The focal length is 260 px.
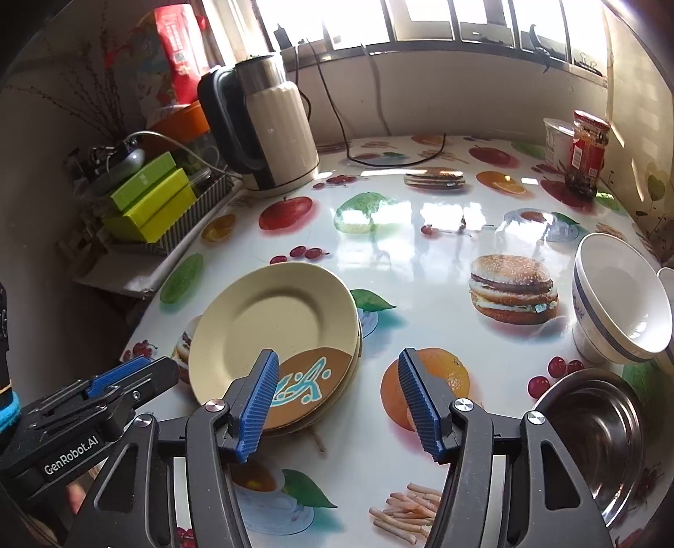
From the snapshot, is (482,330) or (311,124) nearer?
(482,330)

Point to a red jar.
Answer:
(585, 152)

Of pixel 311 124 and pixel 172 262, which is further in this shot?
pixel 311 124

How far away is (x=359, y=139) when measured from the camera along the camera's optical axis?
51.9 cm

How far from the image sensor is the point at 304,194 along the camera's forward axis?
0.382m

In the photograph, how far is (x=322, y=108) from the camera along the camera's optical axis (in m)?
0.501

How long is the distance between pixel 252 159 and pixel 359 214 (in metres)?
0.176

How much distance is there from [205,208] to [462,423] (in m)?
0.521

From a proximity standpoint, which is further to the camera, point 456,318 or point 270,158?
point 270,158

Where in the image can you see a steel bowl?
(597,429)

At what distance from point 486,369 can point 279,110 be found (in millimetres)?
406

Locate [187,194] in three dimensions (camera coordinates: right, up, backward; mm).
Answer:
(-302, 184, -438)

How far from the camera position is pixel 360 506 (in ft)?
0.397

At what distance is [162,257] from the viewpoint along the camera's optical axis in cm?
38.8

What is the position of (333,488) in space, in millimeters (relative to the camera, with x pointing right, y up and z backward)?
(-2, -134, -133)

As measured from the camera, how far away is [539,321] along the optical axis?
0.168 metres

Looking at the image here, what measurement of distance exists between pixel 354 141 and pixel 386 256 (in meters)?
0.385

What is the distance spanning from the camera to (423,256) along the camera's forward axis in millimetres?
246

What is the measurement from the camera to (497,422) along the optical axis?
6.8 cm
